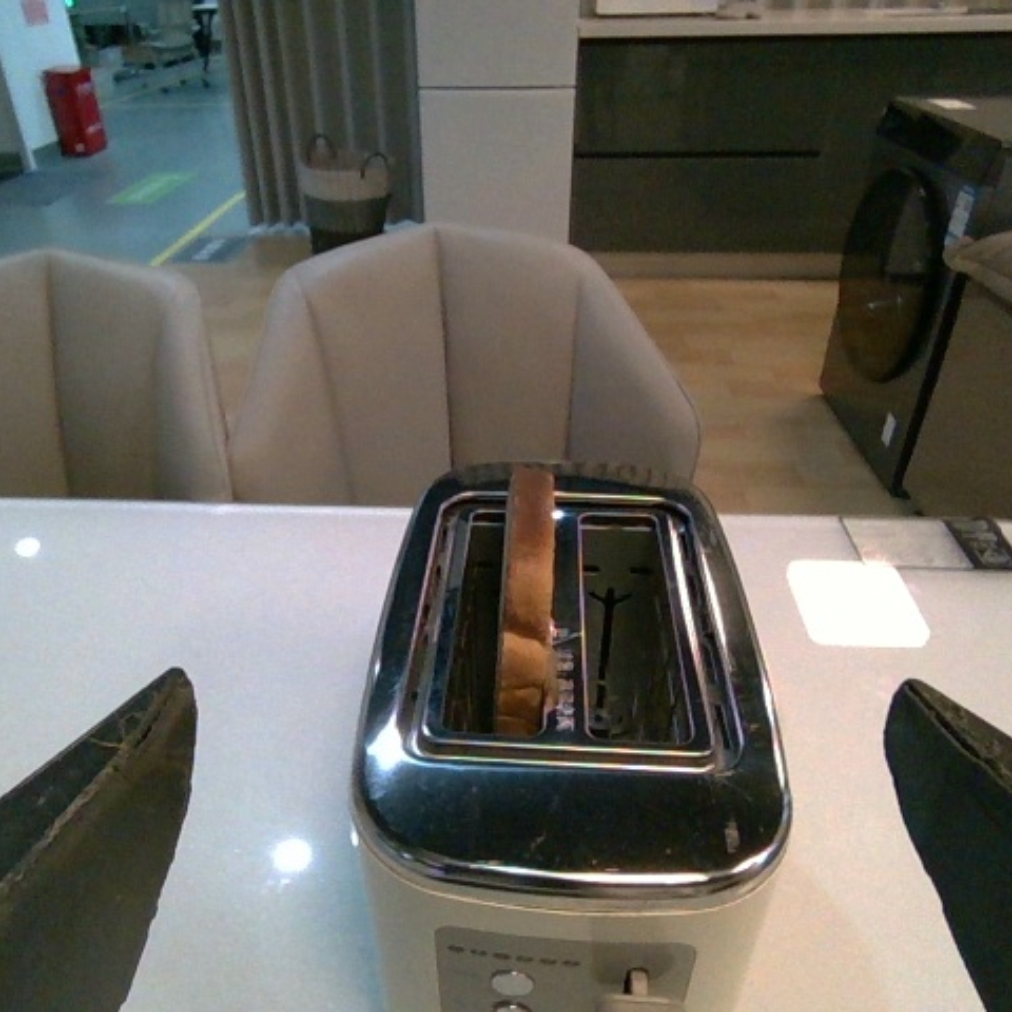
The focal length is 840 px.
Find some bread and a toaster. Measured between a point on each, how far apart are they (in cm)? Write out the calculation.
Bread: at (523, 686), depth ≈ 31.7 cm
Toaster: at (576, 865), depth ≈ 25.5 cm
Gap across the image ≈ 4.4 cm
Depth gap = 31.7 - 25.5 = 6.2 cm
Straight-line distance = √(gap across the image² + depth gap²) = √(4.4² + 6.2²) = 7.6 cm
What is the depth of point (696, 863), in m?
0.254
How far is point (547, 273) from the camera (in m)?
0.899
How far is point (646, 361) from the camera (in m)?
0.886
